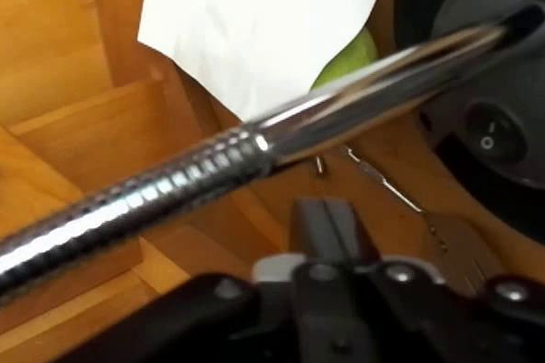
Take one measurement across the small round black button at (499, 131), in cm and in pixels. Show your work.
Actual size ≈ 1.7 cm
Edges: (468, 140), (518, 126)
Size in the image = √((518 - 468)² + (140 - 126)²) = 52 px
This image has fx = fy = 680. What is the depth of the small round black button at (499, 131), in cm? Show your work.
Distance = focal length · actual size / size in the image = 680 · 1.7 / 52 = 22.2 cm
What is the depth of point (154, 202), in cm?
13.0
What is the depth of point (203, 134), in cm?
53.4
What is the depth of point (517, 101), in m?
0.201
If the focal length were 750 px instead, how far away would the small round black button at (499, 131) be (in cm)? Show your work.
Distance = focal length · actual size / size in the image = 750 · 1.7 / 52 = 24.5 cm
